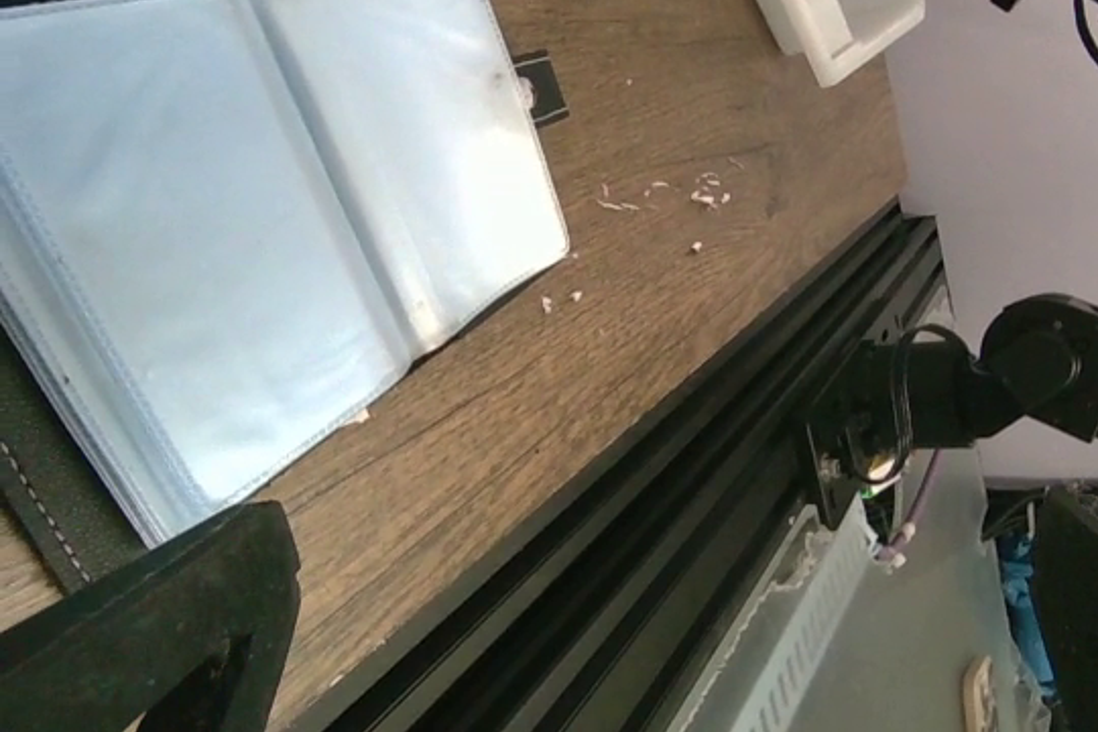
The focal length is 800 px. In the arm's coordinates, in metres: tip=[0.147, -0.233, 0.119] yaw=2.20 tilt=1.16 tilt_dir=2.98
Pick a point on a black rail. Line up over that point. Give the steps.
Black rail: pixel (672, 432)
Spot straight below the gripper: (171, 519)
Error right in the picture ≈ 0.190 m
Error up in the picture ≈ 0.024 m
Picture right, in the arm's axes = (cos(yaw), sin(yaw)) = (cos(2.20), sin(2.20)) = (-0.589, 0.808)
Picture up, in the arm's axes = (-sin(yaw), cos(yaw)) = (-0.808, -0.589)
Move = error right × picture right + error up × picture up = 0.190 × (-0.589, 0.808) + 0.024 × (-0.808, -0.589) = (-0.131, 0.139) m
Target = tip + move = (0.147, -0.233) + (-0.131, 0.139) = (0.016, -0.094) m
Distance to move = √((-0.131)² + 0.139²) = 0.191 m
Lined up already (within 0.02 m)? 0.191 ≥ 0.02, so no
